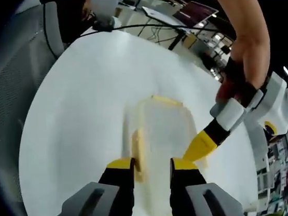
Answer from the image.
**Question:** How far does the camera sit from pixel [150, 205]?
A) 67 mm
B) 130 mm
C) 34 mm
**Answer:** B

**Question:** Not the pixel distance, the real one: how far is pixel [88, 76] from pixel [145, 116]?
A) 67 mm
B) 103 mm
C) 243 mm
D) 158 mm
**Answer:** D

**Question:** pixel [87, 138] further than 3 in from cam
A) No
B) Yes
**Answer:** B

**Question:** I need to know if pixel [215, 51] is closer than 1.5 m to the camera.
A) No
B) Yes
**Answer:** A

